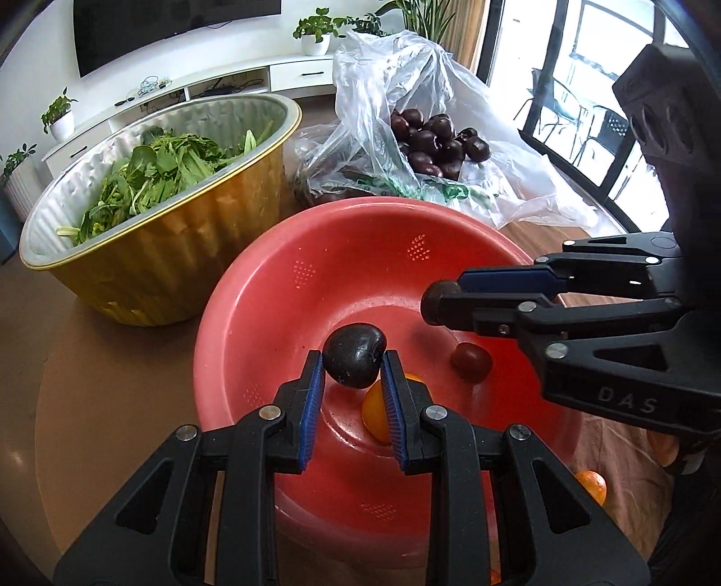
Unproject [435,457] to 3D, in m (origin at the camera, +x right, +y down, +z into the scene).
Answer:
(0.022, 0.044, 0.062)

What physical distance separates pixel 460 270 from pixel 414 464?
14.6 centimetres

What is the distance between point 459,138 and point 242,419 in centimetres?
32.9

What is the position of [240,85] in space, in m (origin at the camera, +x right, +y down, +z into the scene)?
(-0.684, -1.256, 1.264)

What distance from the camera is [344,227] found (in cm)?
16.8

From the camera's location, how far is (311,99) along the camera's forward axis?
1620 millimetres

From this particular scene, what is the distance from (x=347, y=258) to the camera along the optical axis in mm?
178

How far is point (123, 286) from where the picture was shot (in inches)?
4.75

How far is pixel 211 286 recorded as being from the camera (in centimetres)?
16.2

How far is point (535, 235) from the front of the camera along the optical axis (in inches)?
10.02

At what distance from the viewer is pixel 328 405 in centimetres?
14.7

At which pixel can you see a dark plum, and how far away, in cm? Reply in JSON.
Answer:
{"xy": [355, 354], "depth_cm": 11.7}

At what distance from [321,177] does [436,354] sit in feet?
0.551

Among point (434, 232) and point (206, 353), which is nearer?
point (206, 353)

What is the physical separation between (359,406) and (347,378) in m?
0.040

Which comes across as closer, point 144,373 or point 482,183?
point 144,373

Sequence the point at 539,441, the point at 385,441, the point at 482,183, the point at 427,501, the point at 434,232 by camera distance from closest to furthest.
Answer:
the point at 539,441
the point at 427,501
the point at 385,441
the point at 434,232
the point at 482,183

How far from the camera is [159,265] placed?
121 mm
